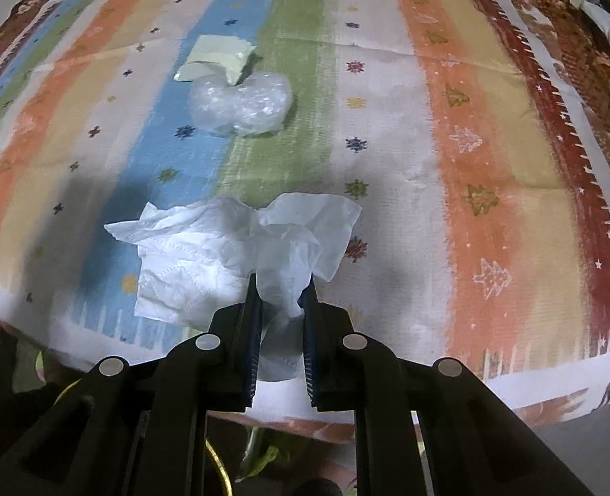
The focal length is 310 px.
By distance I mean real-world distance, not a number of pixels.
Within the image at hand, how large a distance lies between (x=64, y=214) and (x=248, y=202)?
0.725 ft

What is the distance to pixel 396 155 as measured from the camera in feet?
1.00

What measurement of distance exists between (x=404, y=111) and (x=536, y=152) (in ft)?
0.60

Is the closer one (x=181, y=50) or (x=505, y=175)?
(x=505, y=175)

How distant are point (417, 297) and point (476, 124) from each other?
22.7 cm

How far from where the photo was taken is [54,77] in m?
0.37

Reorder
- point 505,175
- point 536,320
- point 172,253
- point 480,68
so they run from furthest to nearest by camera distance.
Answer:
point 480,68 > point 505,175 > point 536,320 > point 172,253

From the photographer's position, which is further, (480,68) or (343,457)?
(343,457)

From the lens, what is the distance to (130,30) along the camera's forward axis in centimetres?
40.0

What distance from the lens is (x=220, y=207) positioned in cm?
13.7

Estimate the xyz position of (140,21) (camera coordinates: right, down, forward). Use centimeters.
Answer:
(-30.3, -41.5, 40.9)

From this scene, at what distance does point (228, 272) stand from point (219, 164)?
0.20m

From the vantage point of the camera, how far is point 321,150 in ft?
1.01

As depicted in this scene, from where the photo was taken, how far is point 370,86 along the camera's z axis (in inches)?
13.21

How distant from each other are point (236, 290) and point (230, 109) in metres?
0.20

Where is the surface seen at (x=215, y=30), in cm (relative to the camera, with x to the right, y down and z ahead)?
(-13.3, -33.0, 38.0)

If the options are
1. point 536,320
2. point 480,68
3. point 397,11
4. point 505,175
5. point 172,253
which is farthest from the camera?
point 397,11

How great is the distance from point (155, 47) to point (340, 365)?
0.51 meters

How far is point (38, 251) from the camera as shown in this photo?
26.4 cm

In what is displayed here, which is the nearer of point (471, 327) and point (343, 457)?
point (471, 327)

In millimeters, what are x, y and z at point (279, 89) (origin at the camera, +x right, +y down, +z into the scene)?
(-21, -139, 252)

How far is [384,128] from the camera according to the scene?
1.038 ft

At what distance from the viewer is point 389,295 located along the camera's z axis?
25.6cm
